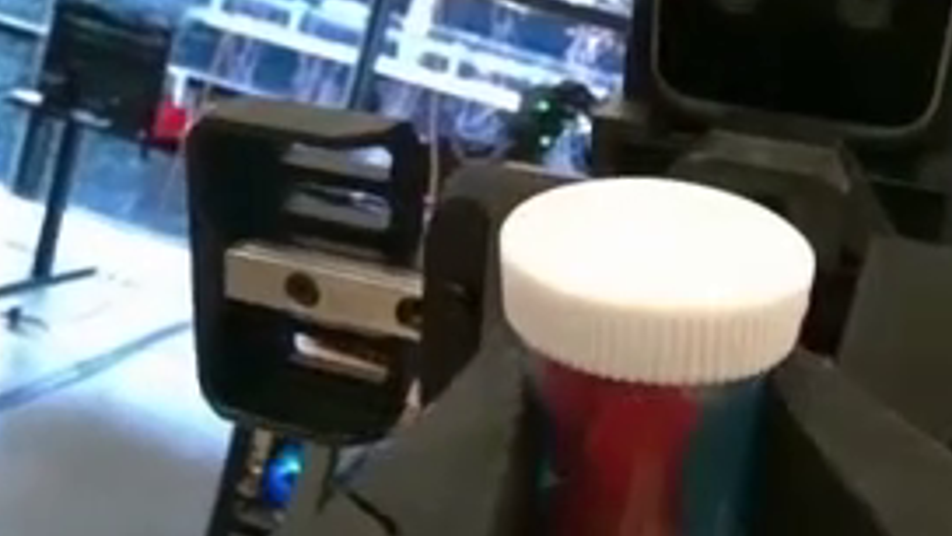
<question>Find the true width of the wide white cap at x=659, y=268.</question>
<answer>25 mm</answer>
